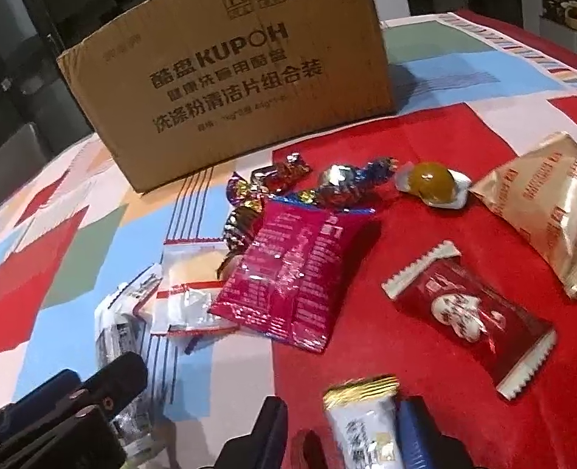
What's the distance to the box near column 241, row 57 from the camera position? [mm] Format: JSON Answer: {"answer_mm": 245}
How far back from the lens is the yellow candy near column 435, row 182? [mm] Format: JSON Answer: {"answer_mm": 182}
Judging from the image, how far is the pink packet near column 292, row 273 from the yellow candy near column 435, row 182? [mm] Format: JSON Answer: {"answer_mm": 89}
